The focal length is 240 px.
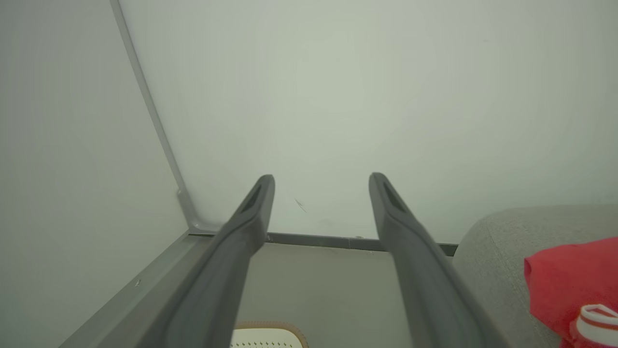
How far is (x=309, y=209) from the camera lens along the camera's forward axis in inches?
33.01

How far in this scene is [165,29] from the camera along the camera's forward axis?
70.5 cm

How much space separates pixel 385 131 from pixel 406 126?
0.053 m

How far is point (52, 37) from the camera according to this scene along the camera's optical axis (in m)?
0.560

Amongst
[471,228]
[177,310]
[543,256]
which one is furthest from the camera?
[471,228]

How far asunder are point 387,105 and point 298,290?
58.2 cm

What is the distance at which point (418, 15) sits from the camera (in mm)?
508

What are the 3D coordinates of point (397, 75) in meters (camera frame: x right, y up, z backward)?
(0.210, 0.279, -0.573)

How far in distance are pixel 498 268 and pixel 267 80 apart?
0.664m

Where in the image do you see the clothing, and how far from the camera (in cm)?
(565,284), 20.5 cm

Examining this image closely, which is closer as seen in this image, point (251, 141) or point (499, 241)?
point (499, 241)

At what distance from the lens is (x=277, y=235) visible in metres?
0.933

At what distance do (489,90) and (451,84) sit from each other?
82 millimetres

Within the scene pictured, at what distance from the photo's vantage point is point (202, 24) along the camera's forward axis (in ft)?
2.181

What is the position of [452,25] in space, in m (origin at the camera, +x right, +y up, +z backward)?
(0.303, 0.351, -0.498)

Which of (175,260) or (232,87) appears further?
(175,260)

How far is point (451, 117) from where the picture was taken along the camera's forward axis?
57.8 cm

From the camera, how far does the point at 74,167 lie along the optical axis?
619 mm
